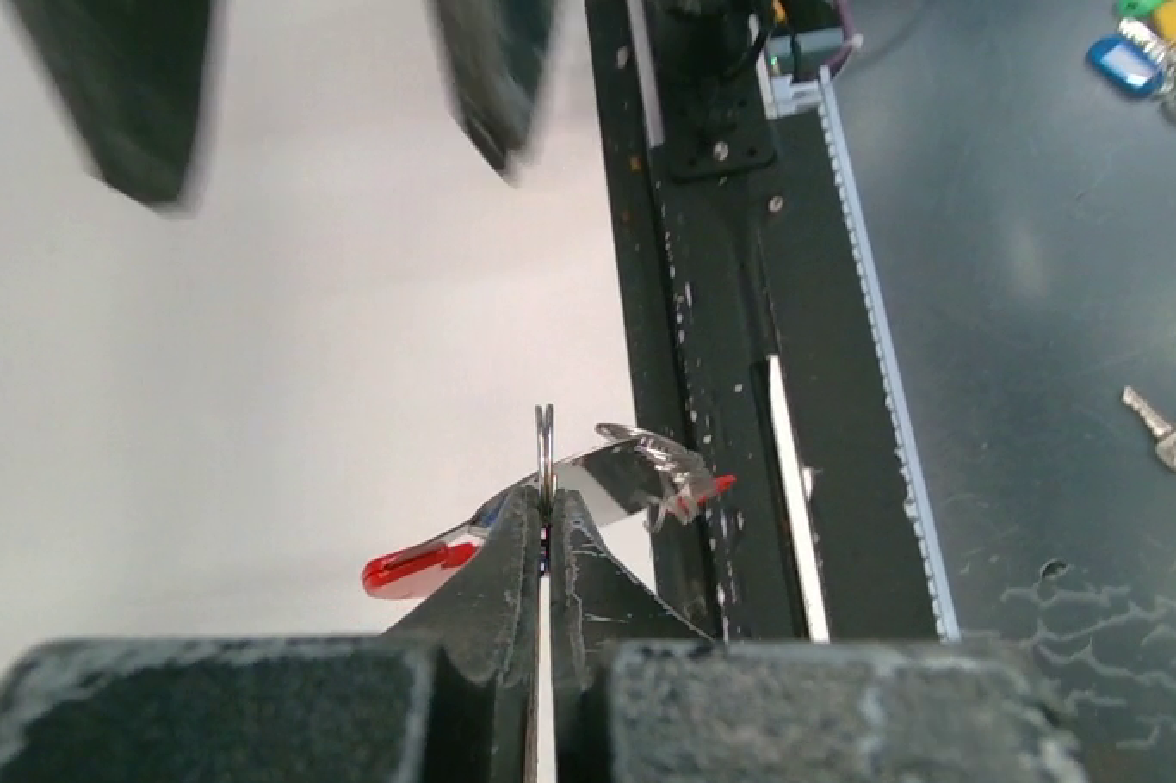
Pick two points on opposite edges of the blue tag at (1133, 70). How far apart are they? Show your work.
Actual size: about 4.9 cm
Endpoints: (1097, 42), (1157, 90)
Apparent size = sqrt((1157 - 1097)^2 + (90 - 42)^2) = 77 px
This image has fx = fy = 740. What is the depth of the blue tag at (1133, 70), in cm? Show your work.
Depth = focal length * actual size / apparent size = 740 * 4.9 / 77 = 47.1 cm
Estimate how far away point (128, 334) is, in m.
0.562
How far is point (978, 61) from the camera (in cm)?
49.8
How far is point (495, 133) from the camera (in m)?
0.088
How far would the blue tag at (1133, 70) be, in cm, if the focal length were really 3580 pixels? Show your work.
Depth = focal length * actual size / apparent size = 3580 * 4.9 / 77 = 227.8 cm
